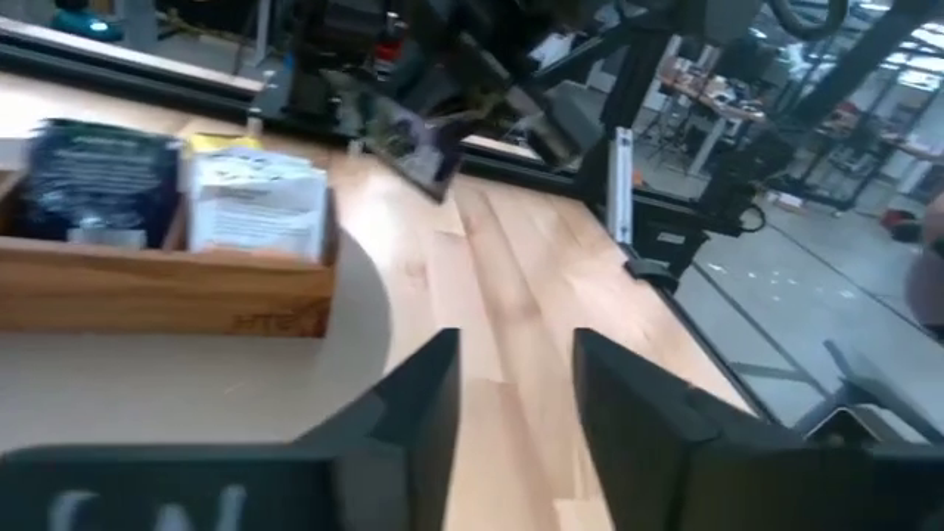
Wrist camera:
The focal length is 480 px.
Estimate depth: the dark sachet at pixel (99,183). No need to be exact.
25 centimetres

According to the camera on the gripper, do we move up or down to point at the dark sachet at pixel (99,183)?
Up

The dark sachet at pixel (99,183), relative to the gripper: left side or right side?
Left

